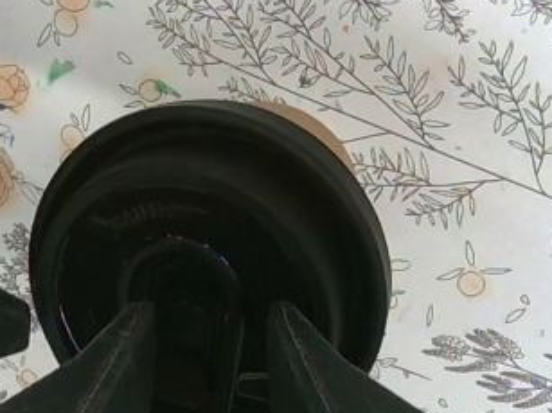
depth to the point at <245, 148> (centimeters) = 15.1
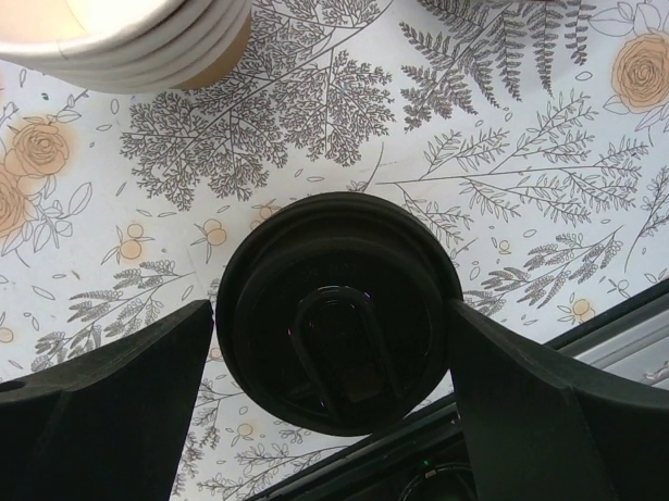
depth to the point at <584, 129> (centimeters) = 24.2
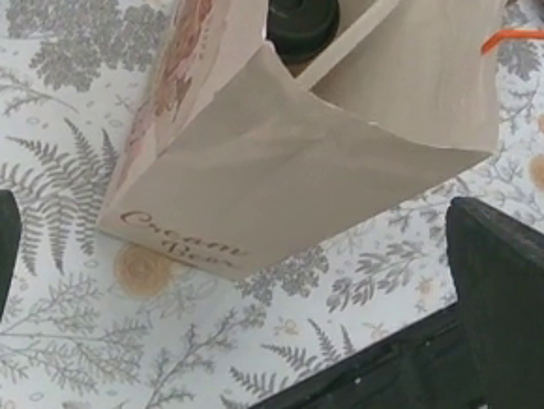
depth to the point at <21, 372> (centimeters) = 46.0
